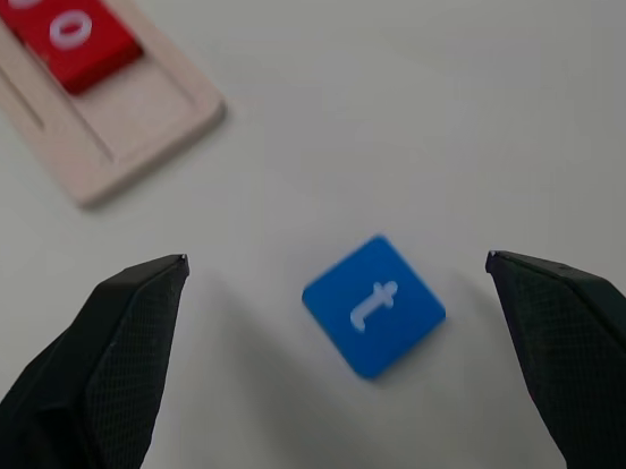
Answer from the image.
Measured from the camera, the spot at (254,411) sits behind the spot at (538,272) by 1.3 inches.
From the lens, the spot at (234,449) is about 4.4 inches away.
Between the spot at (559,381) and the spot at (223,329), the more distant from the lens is the spot at (223,329).
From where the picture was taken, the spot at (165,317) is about 3.4 inches away.
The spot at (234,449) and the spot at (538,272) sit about 3.3 inches from each other.
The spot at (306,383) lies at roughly 4.8 inches from the camera.
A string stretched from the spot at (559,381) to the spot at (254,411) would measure 2.9 inches.
